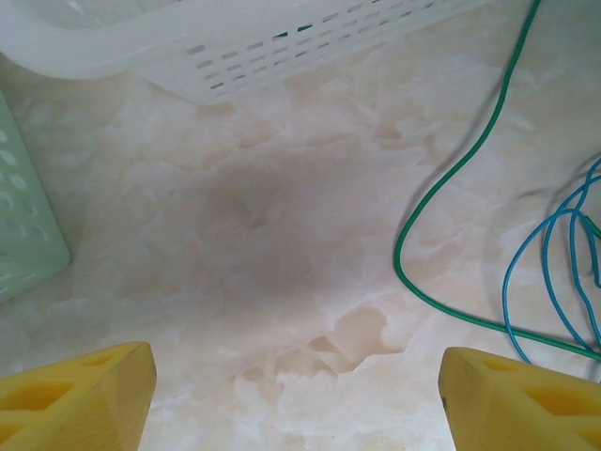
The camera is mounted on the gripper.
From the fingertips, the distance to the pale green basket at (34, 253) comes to 14.3cm.
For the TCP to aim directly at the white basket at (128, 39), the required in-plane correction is 4.6cm to the left and 7.4cm up.
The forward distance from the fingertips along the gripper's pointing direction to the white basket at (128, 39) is 4.2cm.
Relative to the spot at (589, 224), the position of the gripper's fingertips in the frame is lower.
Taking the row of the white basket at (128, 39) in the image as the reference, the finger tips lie below it.
